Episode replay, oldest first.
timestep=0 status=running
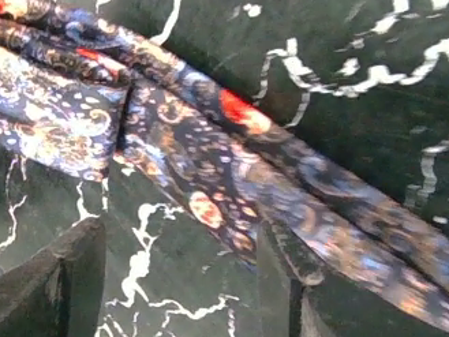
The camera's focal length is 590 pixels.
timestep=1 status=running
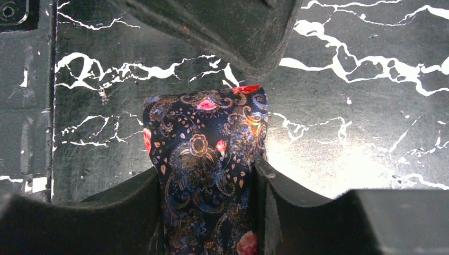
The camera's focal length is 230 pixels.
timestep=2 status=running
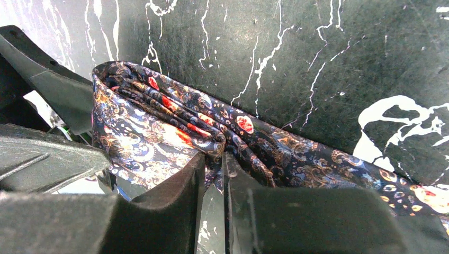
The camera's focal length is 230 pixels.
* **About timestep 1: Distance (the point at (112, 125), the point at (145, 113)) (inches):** 2.4
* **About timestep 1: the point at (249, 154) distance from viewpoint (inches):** 4.4
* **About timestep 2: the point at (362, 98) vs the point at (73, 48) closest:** point at (362, 98)
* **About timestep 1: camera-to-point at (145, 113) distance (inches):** 4.5
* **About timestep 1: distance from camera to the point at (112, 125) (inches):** 6.4
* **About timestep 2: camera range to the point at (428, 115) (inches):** 3.2
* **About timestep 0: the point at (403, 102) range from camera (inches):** 5.9
